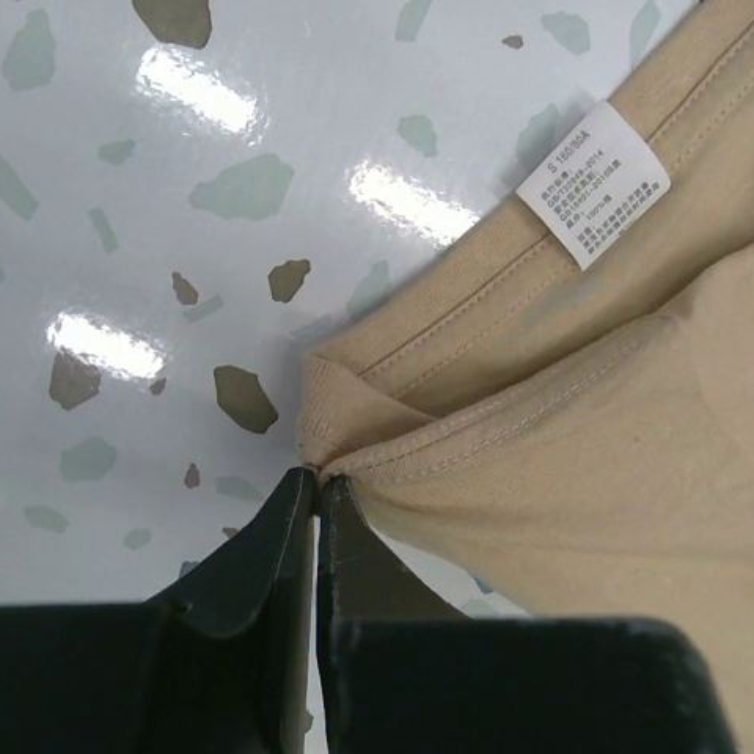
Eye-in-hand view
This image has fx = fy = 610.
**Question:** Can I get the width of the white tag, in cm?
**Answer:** The white tag measures 3.3 cm across.

